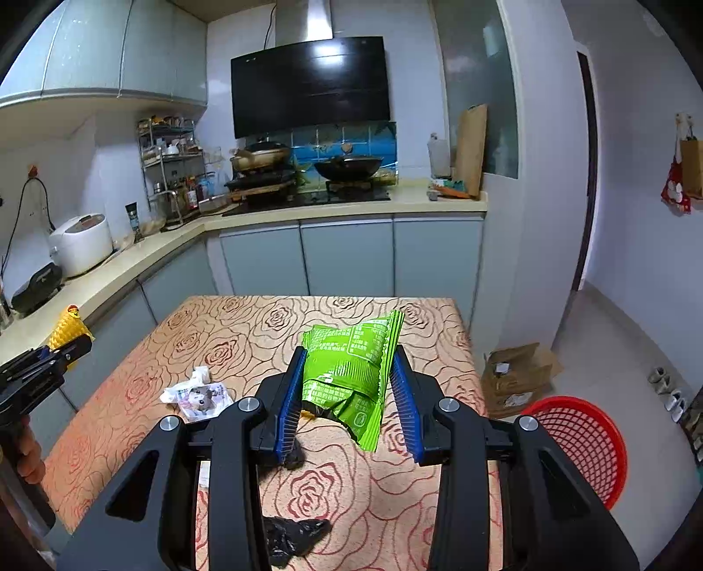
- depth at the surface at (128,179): 89 cm
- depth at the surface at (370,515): 19 cm
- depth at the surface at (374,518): 19 cm
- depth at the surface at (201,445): 6 cm
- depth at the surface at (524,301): 84 cm
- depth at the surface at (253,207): 113 cm
